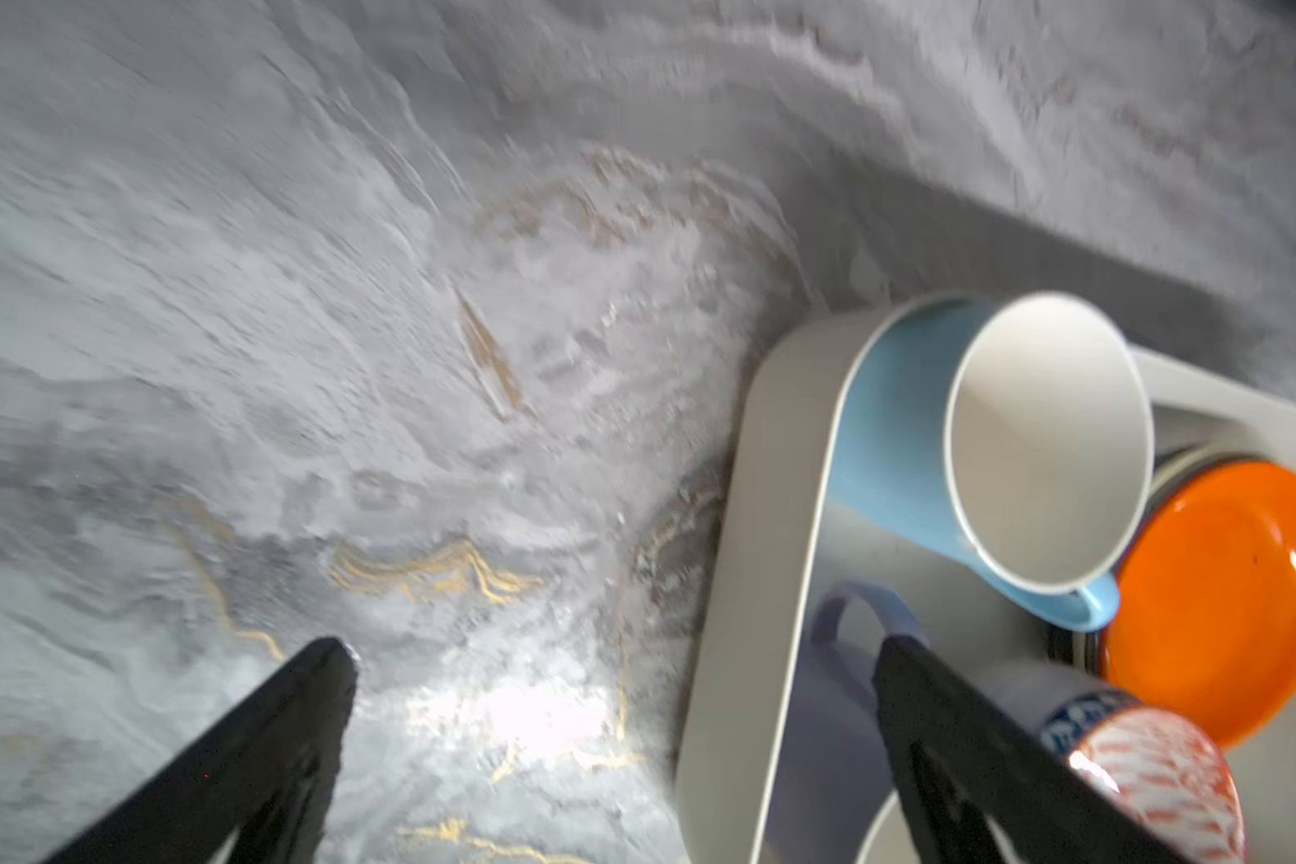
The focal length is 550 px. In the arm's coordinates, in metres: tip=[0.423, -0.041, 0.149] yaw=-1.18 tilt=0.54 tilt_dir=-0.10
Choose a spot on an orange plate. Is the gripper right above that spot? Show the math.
Orange plate: pixel (1215, 632)
Going straight down, the gripper lands at: (518, 491)
Offset right in the picture: about 0.384 m
Offset up in the picture: about -0.094 m
Picture right, in the arm's axes = (cos(yaw), sin(yaw)) = (cos(-1.18), sin(-1.18)) = (0.381, -0.925)
Picture up, in the arm's axes = (-sin(yaw), cos(yaw)) = (0.925, 0.381)
Move = offset right * picture right + offset up * picture up = 0.384 * (0.381, -0.925) + (-0.094) * (0.925, 0.381) = (0.059, -0.391) m
Goal = tip + move = (0.423, -0.041) + (0.059, -0.391) = (0.482, -0.432) m
Length of the move = sqrt(0.059^2 + (-0.391)^2) = 0.395 m
Lined up (within 0.02 m)? 0.395 >= 0.02, so no
